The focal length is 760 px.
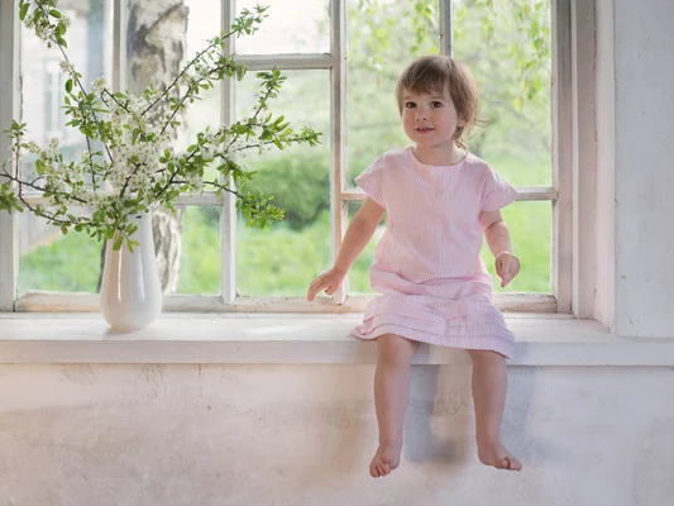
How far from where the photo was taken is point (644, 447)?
1650 millimetres

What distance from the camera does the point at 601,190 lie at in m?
1.75

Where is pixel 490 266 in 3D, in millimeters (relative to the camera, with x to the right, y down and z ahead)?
(388, 34, 1937)

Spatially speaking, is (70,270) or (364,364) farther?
(70,270)

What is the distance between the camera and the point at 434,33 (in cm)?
190

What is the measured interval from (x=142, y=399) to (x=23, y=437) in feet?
0.92

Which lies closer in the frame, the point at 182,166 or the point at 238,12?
the point at 182,166

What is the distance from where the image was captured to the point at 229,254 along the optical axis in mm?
1925

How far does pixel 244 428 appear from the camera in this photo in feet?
5.53

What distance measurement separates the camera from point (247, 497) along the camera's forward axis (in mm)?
1691

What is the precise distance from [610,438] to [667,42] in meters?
0.86

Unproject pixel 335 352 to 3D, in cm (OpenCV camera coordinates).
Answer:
(0, 21, 163)

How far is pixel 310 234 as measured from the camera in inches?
76.3

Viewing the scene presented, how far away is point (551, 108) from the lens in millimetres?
1890

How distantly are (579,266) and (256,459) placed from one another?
2.90 feet

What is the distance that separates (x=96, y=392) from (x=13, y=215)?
1.73 feet

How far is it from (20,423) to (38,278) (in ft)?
1.36

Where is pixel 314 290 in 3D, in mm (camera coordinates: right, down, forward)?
(-51, 84, 1727)

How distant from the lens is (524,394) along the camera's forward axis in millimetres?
1655

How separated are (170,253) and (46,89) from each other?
52cm
